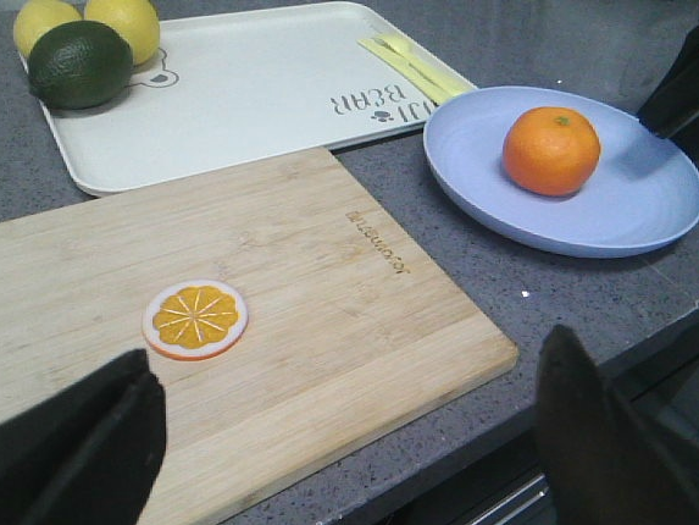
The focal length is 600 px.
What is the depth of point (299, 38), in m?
0.653
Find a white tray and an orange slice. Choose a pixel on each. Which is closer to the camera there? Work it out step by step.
White tray: pixel (258, 84), depth ≈ 57.0 cm
Orange slice: pixel (195, 320), depth ≈ 33.8 cm
Compare the depths: 33.8 < 57.0
Closer: orange slice
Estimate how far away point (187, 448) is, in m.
0.286
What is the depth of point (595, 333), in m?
0.384
